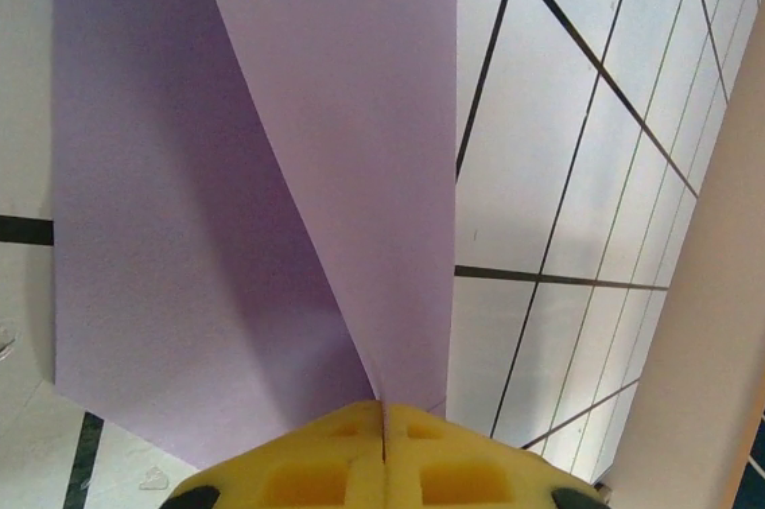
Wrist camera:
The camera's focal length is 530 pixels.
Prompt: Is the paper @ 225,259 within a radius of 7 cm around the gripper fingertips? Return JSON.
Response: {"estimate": true}

